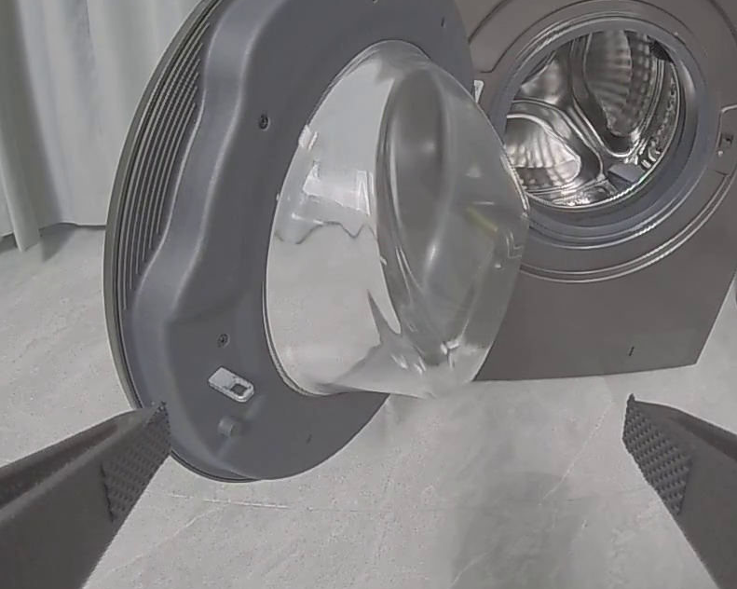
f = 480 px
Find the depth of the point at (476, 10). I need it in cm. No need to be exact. Around 48 centimeters.
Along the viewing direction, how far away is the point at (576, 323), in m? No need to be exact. Somewhere near 0.76 meters.
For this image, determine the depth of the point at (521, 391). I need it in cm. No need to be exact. Roughly 85 centimeters from the viewpoint.
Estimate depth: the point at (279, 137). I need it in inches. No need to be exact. Roughly 10 inches from the viewpoint.
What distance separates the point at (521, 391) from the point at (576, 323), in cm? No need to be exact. The distance is about 16 centimeters.
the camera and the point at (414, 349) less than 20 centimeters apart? nope
